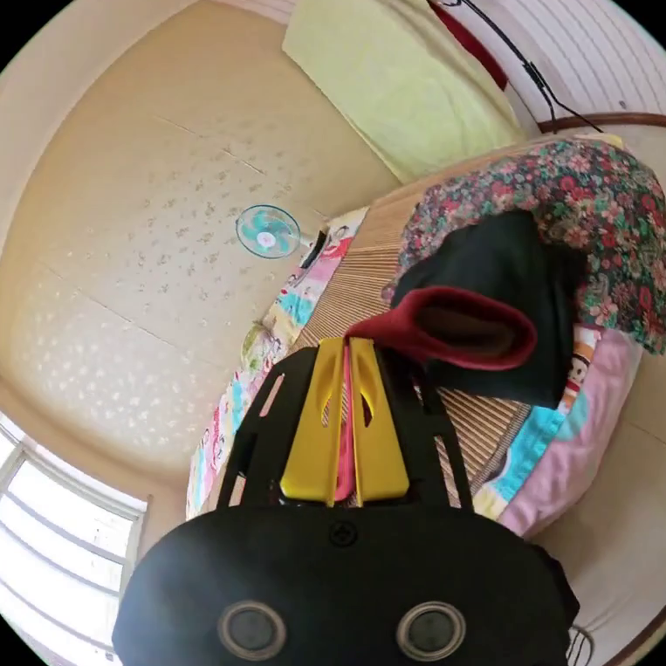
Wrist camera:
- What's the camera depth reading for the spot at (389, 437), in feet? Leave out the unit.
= 0.2
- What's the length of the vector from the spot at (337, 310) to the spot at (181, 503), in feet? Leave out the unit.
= 7.6
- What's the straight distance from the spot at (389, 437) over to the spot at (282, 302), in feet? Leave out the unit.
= 5.2
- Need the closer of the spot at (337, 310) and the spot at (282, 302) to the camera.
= spot at (337, 310)
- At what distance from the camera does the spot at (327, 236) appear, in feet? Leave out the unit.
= 4.8
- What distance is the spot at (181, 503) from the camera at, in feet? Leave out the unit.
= 5.5
